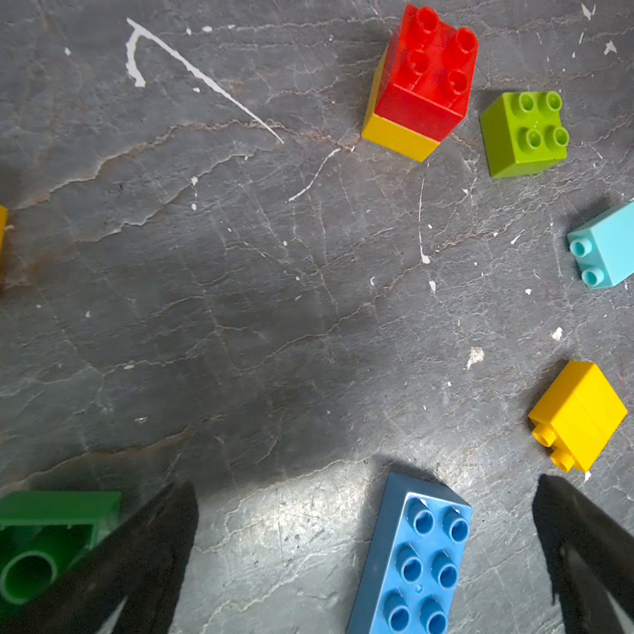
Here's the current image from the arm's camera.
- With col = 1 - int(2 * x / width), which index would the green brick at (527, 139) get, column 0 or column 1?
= column 0
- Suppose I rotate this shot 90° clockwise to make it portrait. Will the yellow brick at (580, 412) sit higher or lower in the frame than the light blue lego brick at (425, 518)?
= lower
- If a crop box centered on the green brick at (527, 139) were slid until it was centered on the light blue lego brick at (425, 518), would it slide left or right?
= left
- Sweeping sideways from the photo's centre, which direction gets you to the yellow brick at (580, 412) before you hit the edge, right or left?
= right
